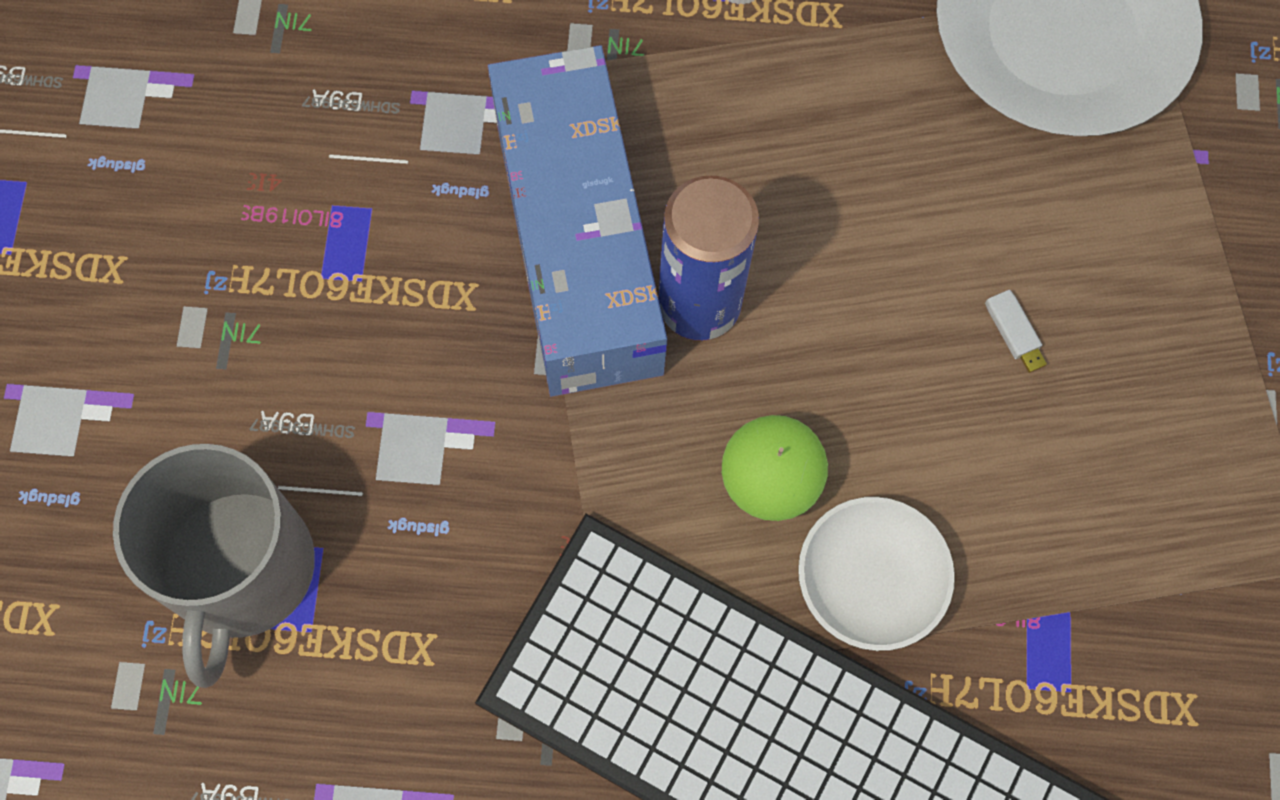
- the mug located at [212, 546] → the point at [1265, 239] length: 70.0 cm
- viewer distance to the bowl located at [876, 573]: 93.7 cm
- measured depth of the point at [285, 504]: 87.4 cm
